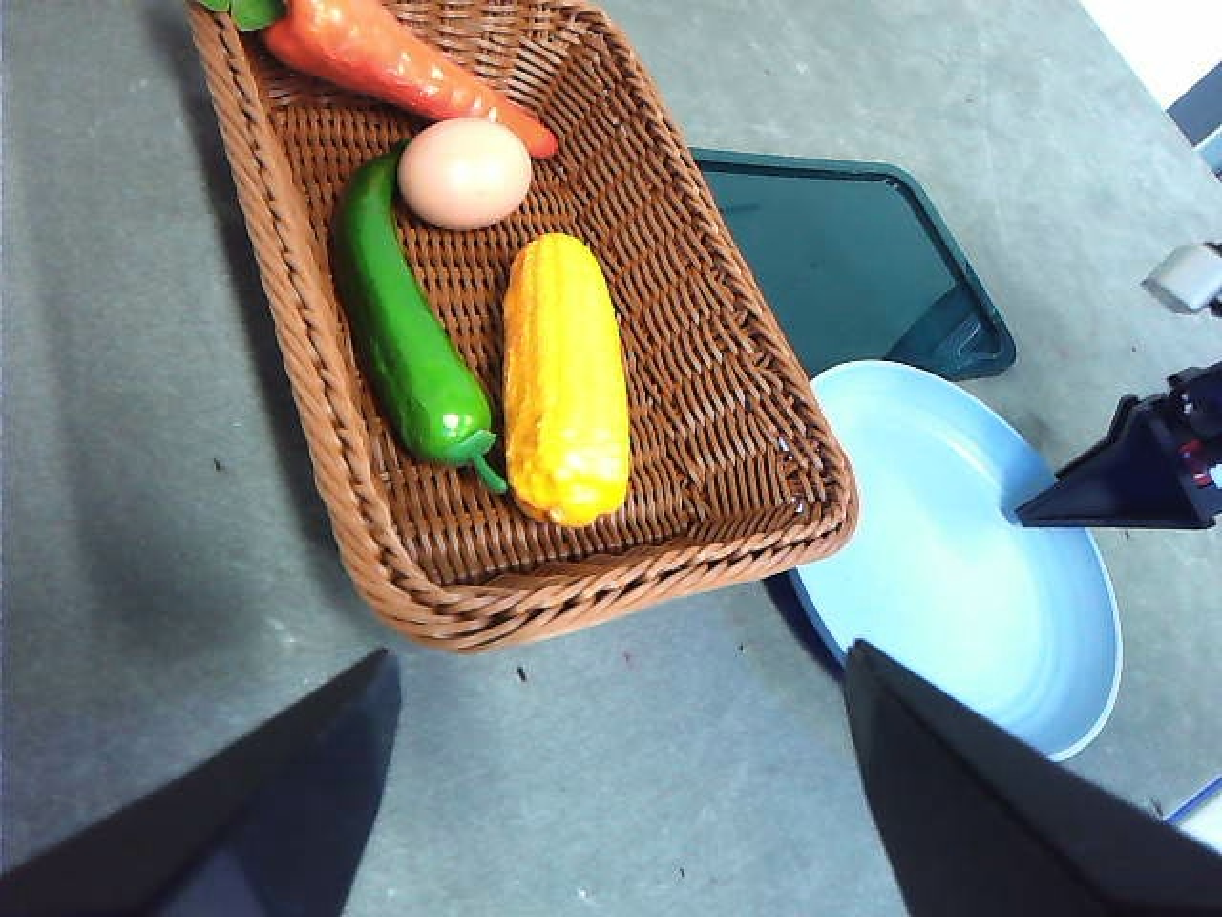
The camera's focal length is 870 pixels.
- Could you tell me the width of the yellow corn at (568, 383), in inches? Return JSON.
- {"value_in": 1.8}
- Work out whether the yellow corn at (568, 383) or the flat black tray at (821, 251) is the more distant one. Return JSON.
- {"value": "flat black tray"}
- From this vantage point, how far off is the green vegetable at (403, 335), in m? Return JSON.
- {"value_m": 0.307}
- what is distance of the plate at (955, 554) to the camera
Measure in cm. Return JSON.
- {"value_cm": 43.4}
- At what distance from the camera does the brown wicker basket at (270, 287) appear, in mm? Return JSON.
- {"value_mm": 266}
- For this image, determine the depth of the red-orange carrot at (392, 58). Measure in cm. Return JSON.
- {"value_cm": 34.5}
